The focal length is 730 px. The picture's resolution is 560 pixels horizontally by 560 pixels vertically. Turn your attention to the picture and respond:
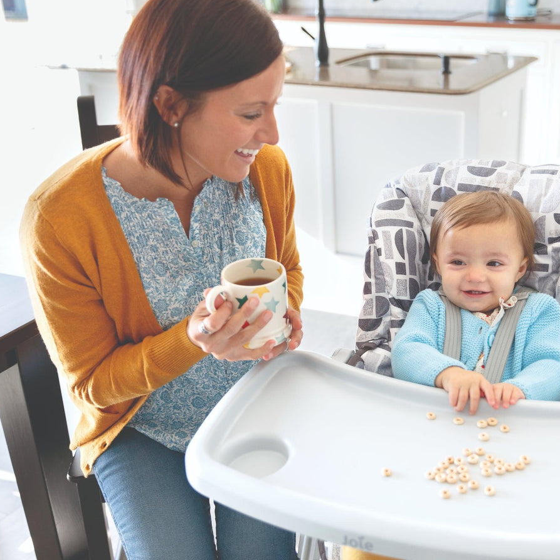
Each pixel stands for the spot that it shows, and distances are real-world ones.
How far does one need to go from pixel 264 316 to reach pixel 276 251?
14.1 inches

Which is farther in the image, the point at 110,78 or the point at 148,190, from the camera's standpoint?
the point at 110,78

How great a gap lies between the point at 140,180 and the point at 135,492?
0.53 metres

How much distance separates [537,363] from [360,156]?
1880mm

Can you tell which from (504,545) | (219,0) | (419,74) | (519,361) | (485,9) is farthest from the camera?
(485,9)

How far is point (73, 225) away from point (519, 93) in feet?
8.05

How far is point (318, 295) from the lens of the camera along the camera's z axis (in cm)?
315

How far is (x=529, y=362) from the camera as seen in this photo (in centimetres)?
128

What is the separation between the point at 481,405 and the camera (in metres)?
1.11

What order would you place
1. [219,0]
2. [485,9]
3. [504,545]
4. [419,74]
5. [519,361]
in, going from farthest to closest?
[485,9] > [419,74] > [519,361] > [219,0] > [504,545]

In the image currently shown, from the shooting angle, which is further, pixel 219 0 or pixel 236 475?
pixel 219 0

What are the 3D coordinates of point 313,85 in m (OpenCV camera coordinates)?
(0.13, -0.77, 2.89)

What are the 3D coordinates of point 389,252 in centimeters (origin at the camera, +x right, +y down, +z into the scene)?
(22, -5, 143)

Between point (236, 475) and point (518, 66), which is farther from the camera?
point (518, 66)

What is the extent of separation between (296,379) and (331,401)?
0.08 metres

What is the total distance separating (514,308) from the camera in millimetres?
1329

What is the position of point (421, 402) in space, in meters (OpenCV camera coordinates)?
(0.22, 0.19, 1.13)

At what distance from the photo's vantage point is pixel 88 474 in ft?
4.20

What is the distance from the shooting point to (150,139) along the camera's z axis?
1163mm

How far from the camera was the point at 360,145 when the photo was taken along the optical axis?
2958 millimetres

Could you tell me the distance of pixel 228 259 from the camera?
1292 mm

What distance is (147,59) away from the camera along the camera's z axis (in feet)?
3.60

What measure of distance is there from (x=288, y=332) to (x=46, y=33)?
4.56 metres
